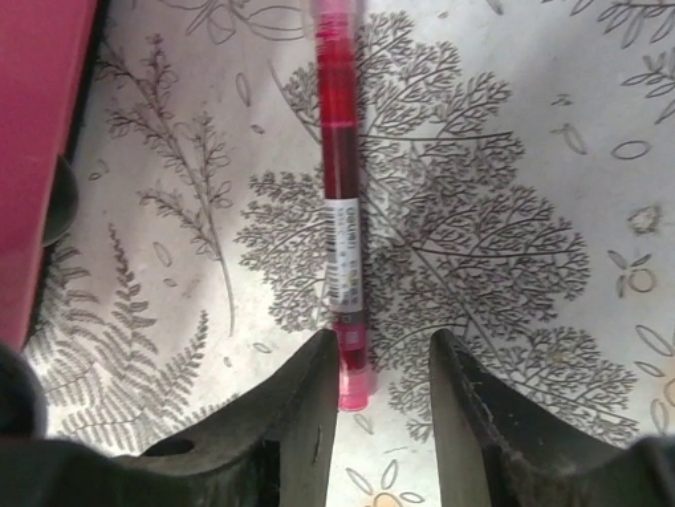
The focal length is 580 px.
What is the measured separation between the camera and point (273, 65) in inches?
6.10

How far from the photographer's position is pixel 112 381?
0.209m

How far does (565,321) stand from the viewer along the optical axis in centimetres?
13.5

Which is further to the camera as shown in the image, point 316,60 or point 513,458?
point 316,60

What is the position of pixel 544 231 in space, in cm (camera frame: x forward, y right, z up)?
(13.3, 4.9, 0.5)

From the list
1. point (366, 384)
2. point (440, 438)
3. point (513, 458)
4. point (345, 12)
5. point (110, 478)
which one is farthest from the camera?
point (366, 384)

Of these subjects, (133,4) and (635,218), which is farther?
(133,4)

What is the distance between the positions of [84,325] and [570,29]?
0.181 metres

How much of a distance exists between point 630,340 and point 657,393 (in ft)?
0.047

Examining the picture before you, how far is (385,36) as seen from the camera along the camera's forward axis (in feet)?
0.460

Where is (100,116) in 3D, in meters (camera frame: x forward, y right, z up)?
(0.185, -0.073, 0.042)

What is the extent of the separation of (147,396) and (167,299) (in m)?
0.039

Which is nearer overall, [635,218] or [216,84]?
[635,218]

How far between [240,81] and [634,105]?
0.329ft

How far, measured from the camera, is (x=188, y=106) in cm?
17.0

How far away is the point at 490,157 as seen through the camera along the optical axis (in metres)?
0.135

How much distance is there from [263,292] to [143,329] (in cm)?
5.1

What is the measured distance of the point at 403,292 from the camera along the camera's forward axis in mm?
152

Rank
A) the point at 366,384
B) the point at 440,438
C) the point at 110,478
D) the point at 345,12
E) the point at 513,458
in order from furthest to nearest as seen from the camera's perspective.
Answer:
the point at 366,384, the point at 345,12, the point at 440,438, the point at 513,458, the point at 110,478

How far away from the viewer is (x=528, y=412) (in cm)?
8.6

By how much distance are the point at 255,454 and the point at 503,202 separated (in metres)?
0.090

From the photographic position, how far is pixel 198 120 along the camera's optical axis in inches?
6.67

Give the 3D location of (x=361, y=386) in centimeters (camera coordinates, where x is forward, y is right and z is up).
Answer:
(16.1, 0.7, -3.8)
